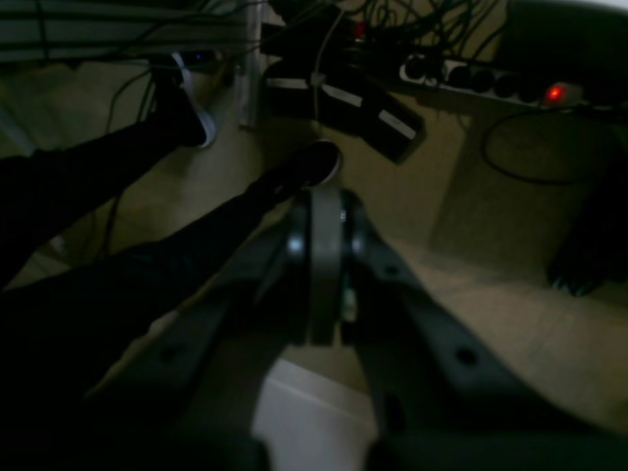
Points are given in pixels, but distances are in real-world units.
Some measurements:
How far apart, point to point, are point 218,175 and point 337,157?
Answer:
35.8 cm
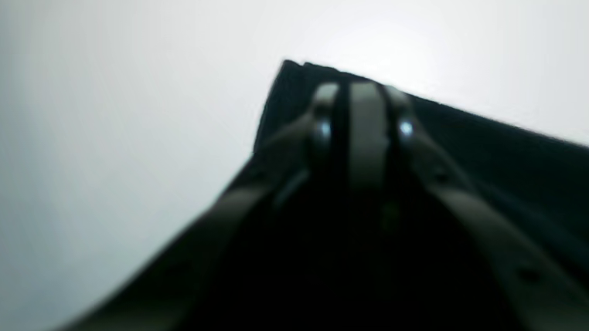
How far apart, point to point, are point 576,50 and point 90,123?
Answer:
26.1 cm
